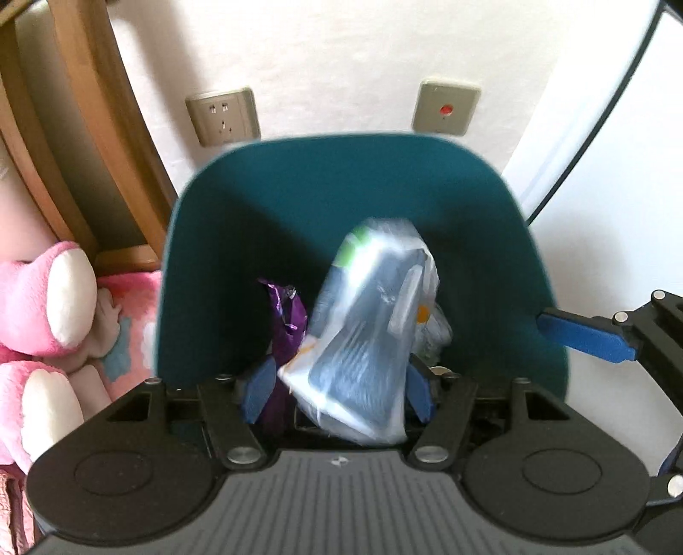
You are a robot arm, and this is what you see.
Query: At which pixel can you see a teal bin, and how far away, in m?
Result: (205, 273), 0.19 meters
Query: Estimate how far from the lens the spot at (434, 240) is. [m] Round it.
Result: 0.27
